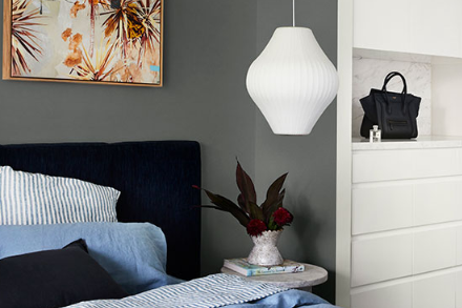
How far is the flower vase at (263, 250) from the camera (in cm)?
368.8
